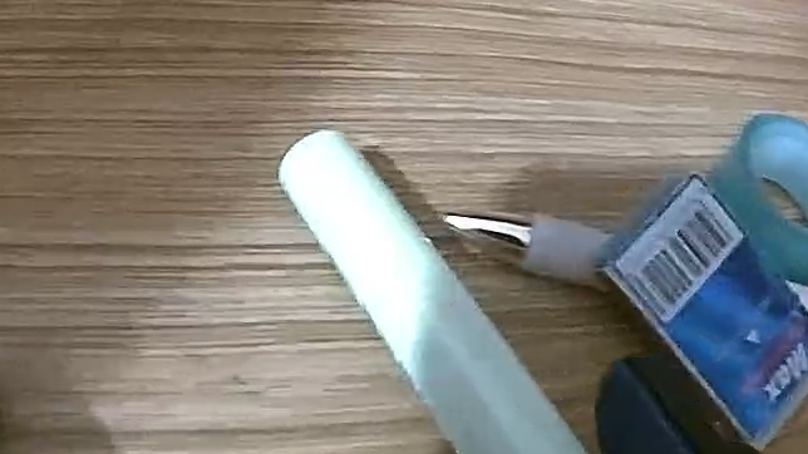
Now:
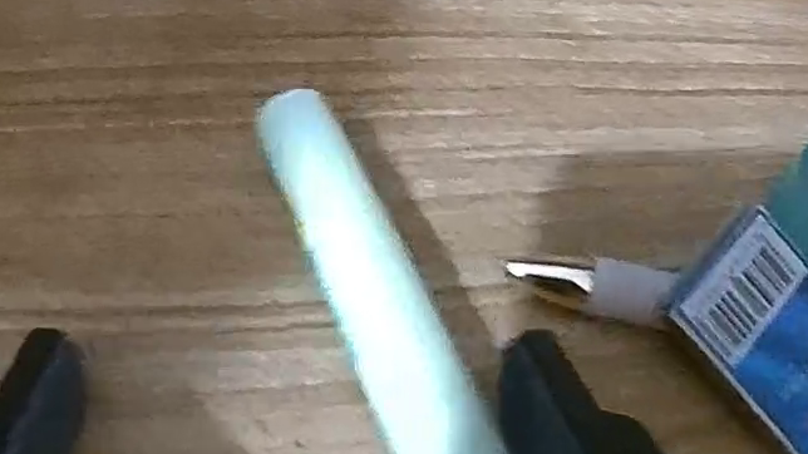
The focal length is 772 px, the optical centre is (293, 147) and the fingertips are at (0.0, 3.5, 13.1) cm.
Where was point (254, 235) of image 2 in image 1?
[197, 179]
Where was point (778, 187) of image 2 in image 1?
[719, 163]
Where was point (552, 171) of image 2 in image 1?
[493, 134]
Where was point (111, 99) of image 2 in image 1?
[68, 49]
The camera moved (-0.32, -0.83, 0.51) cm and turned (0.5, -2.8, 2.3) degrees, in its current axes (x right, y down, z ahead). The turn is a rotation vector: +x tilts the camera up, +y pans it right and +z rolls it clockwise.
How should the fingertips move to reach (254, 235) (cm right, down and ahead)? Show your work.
Same point in image 1: (197, 179)
Lens distortion: small
With the camera's turn undone = (197, 179) rotated by (-0.5, 2.8, -2.3) degrees = (237, 189)
Parallax in y = 189 - 235 = -46 px
Pixels from centre = 189 - 147 = 42 px
Depth = (focal length * move down - pixels from centre * move ahead) / parallax = (772 * (-0.83) - 42 * 0.51) / (-46) = (-640.76 - 21.42) / (-46) = -662.18 / (-46) = 14.4 cm
Right of the camera = (x - centre x) * depth / focal length = (254 - 293) * 14.4 / 772 = -0.7 cm
Down from the camera = (y - centre y) * depth / focal length = (235 - 147) * 14.4 / 772 = 1.6 cm
Offset = (right, down, depth) - fingertips = (-0.7, 1.6, 14.4) - (0.0, 3.5, 13.1) = (-0.7, -1.9, 1.3) cm
Between the fingers? no
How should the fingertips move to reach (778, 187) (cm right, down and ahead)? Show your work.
Same point in image 1: (719, 163)
Lens distortion: too large to triangulate
Estimated depth: about 14.4 cm
Right of the camera: about 10.6 cm
Down from the camera: about 0.9 cm
Offset = (right, down, depth) - fingertips = (10.6, 0.9, 14.4) - (0.0, 3.5, 13.1) = (10.6, -2.6, 1.3) cm
Between the fingers? no
